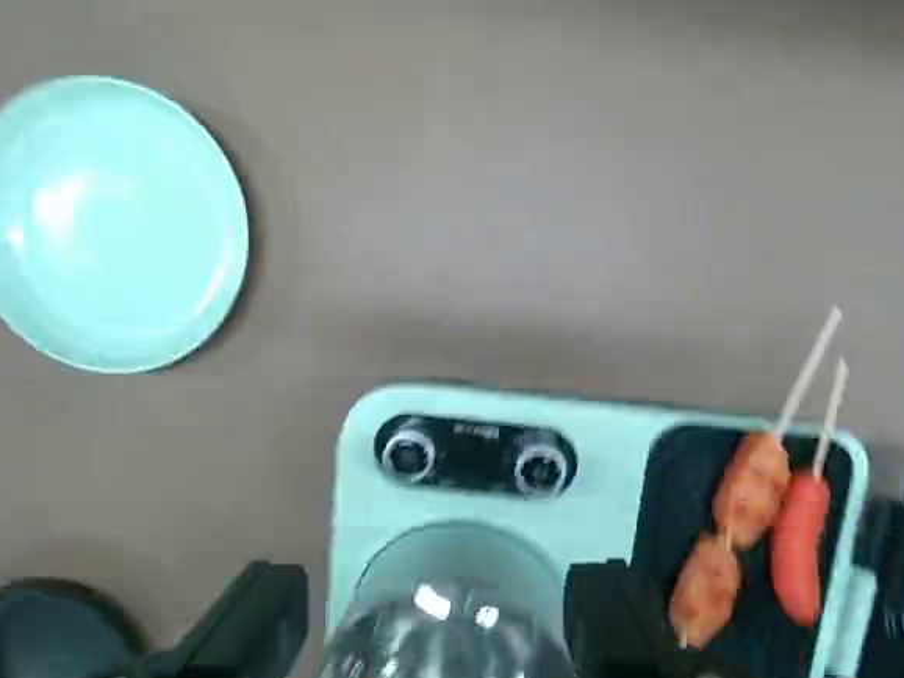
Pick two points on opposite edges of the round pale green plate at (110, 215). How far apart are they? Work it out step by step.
True size: about 19.8 cm
Edges: (111, 79), (111, 371)
Size in the image = 371 - 79 = 292 px
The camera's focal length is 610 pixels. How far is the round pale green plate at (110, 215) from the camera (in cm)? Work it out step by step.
Distance from the camera = focal length * true size / size in the image = 610 * 19.8 / 292 = 41.4 cm
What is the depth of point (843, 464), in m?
0.395
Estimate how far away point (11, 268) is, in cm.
42.5
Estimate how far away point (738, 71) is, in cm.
40.8
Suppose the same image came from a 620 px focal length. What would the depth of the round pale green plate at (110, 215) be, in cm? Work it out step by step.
Distance from the camera = focal length * true size / size in the image = 620 * 19.8 / 292 = 42.0 cm
